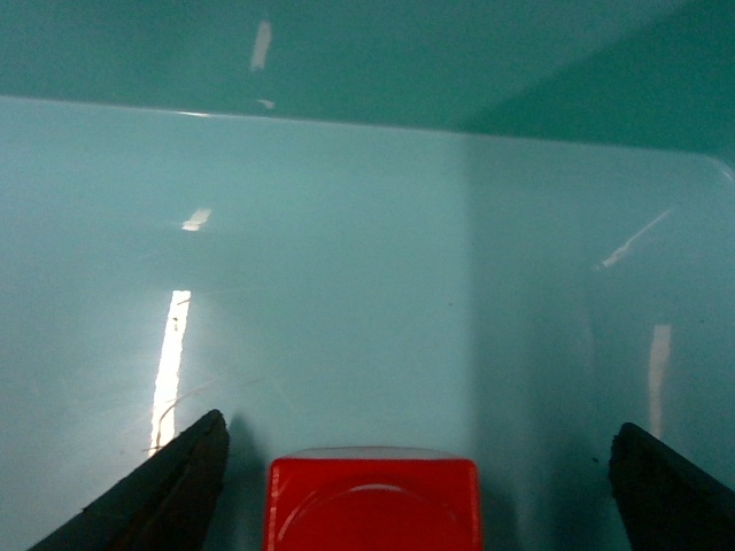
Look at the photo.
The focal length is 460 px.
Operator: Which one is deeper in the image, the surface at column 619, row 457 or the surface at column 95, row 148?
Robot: surface at column 95, row 148
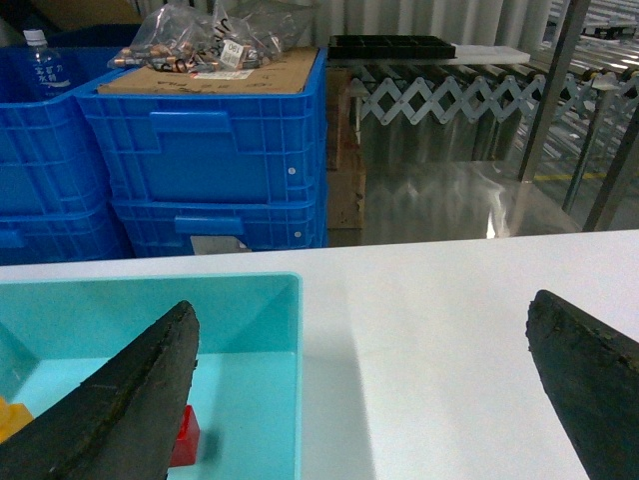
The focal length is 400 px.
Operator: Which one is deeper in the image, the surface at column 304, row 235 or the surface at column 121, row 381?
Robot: surface at column 304, row 235
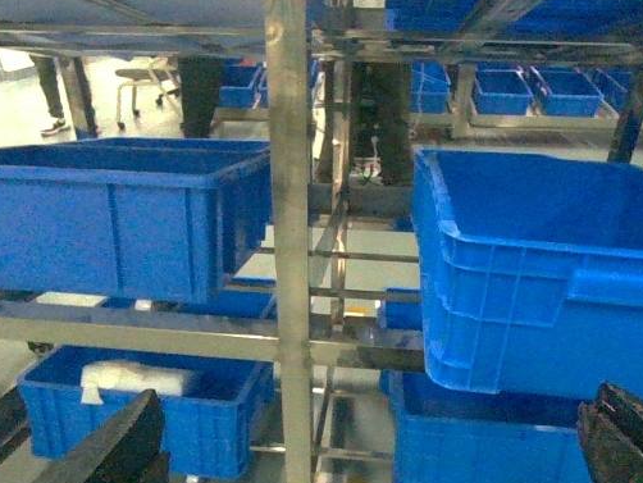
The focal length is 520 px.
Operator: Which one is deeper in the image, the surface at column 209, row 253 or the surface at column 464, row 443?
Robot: surface at column 464, row 443
